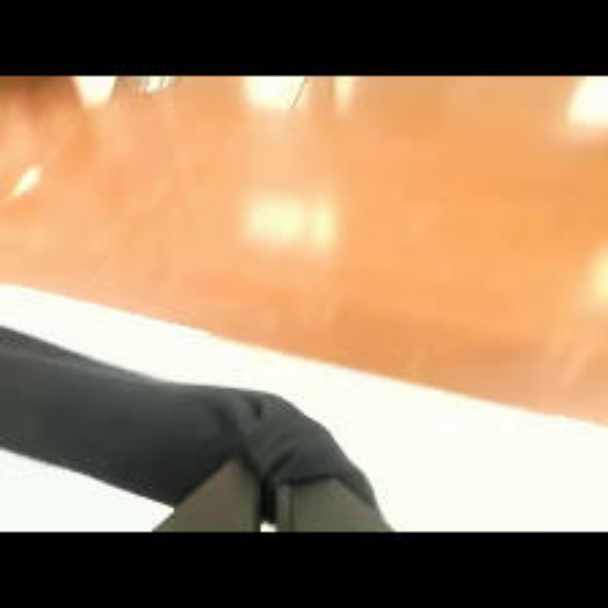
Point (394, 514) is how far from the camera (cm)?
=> 69.6
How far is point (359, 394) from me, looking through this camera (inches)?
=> 31.1
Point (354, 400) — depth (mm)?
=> 786
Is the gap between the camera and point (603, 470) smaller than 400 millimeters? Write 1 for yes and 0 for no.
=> 0
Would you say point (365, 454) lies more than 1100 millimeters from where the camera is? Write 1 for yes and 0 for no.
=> 0
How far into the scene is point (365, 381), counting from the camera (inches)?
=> 31.5
